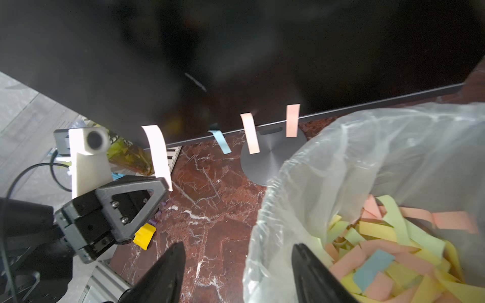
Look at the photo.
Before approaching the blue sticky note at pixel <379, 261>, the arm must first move 0.208m to the right and 0.156m down.
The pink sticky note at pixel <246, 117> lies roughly 0.241m from the fingertips.
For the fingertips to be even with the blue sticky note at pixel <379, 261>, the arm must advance 0.096m.
